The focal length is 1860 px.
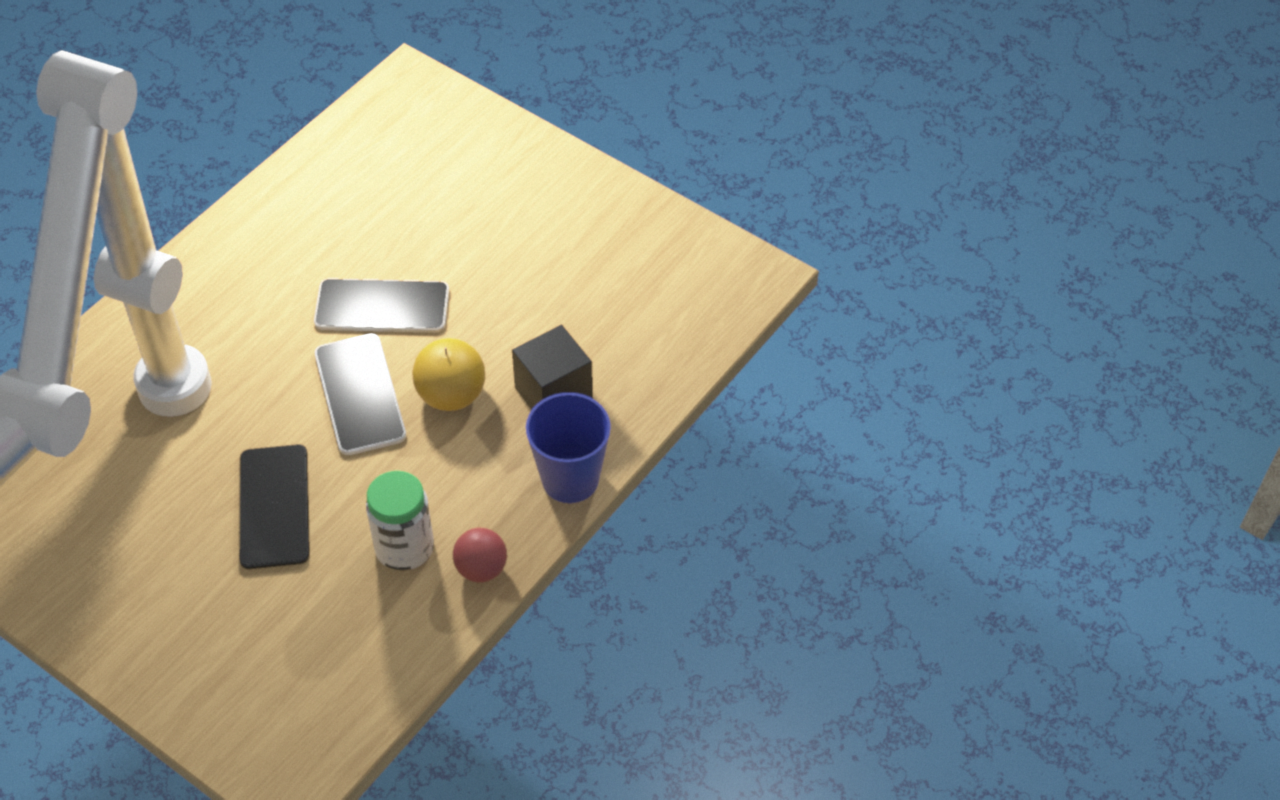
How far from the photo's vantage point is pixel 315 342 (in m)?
2.118

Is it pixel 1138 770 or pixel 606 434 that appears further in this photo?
pixel 1138 770

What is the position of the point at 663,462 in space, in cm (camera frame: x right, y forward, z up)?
(4.0, 316.1, -10.6)

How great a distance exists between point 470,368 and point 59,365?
1.655 feet

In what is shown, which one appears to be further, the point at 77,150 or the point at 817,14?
the point at 817,14

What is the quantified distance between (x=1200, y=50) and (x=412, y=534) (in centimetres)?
247.6

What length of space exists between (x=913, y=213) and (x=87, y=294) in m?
1.533

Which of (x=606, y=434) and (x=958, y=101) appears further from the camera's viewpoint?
(x=958, y=101)

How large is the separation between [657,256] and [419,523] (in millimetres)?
497

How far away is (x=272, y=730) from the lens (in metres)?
1.831

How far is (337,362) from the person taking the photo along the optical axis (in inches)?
82.33

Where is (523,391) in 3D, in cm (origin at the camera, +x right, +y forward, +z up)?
(-12.9, 205.8, 0.9)

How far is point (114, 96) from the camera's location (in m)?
1.706

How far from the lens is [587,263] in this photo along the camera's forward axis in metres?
2.191

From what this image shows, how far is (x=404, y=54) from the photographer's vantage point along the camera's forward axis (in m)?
2.398

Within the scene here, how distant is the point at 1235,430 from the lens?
10.525 ft

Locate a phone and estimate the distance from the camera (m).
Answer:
(360, 394), 2.065 m

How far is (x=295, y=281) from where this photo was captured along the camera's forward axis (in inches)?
85.49
